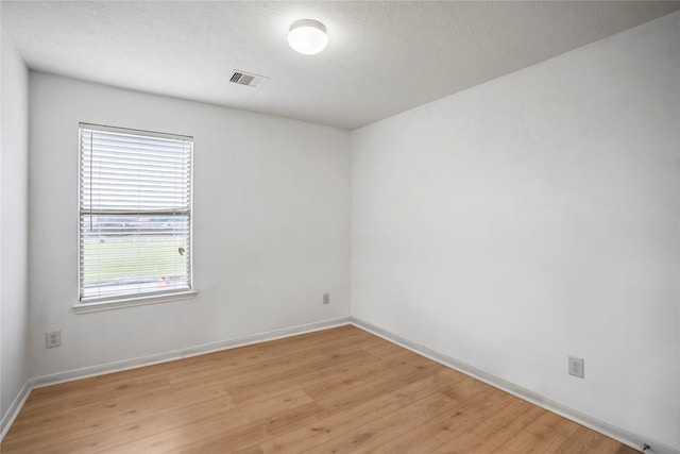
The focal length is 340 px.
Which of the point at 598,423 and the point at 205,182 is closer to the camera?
the point at 598,423

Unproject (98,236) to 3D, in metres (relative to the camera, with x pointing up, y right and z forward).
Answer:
(-0.08, -2.12, 3.00)

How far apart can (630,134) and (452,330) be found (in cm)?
204

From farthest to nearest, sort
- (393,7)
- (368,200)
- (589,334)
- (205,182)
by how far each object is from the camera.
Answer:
(368,200)
(205,182)
(589,334)
(393,7)

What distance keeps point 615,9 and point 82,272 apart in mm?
4211

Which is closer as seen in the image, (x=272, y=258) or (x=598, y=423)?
(x=598, y=423)

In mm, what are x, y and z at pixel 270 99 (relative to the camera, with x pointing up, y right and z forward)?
(1247, -681, 3340)

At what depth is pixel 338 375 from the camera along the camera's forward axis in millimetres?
3004

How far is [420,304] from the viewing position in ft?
11.7

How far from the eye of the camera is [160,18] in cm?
200

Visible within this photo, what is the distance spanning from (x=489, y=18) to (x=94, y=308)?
3.69 m

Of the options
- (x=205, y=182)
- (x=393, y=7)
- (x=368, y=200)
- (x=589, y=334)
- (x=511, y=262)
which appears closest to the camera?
(x=393, y=7)

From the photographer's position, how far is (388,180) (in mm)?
3959

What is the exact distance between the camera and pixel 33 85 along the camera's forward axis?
8.82 feet

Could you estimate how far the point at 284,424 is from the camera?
7.50 feet

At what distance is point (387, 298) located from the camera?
398 centimetres

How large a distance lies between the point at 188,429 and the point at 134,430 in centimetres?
35

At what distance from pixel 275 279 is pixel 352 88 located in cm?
221

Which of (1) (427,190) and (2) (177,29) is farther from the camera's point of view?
(1) (427,190)

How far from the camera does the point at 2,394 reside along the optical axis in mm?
2139

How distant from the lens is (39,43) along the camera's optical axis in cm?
227

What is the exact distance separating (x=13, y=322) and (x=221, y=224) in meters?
1.73

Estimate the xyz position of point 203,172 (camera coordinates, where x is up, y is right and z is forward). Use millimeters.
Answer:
(549, -1384, 3461)
